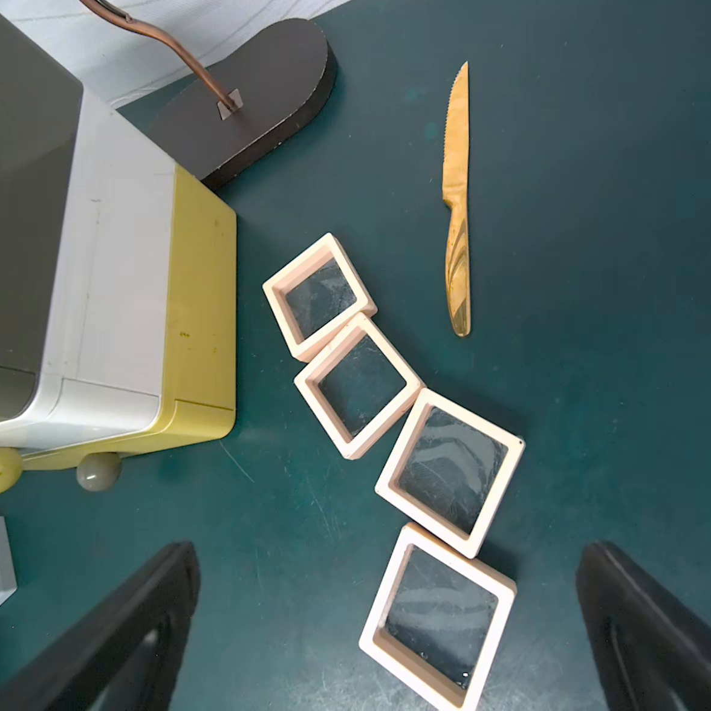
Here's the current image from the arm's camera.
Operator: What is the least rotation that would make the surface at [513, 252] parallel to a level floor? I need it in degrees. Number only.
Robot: 0
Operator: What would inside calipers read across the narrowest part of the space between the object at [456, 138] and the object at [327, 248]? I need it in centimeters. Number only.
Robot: 5
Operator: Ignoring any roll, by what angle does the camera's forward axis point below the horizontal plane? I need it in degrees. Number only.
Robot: 64
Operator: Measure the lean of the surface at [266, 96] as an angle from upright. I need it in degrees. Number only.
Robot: 89
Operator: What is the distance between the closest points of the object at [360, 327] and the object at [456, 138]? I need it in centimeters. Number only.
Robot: 4
